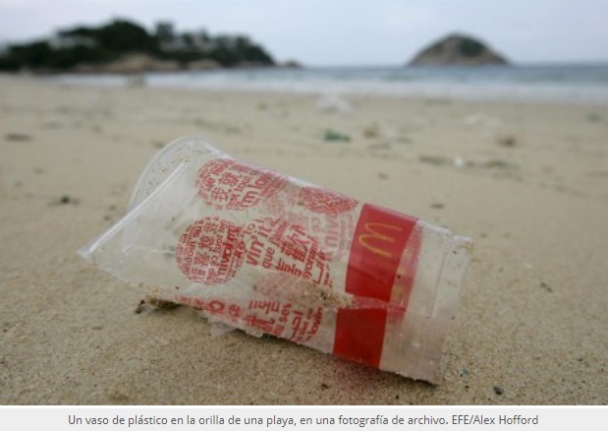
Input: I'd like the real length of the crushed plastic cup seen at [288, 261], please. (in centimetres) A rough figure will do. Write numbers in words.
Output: thirteen centimetres
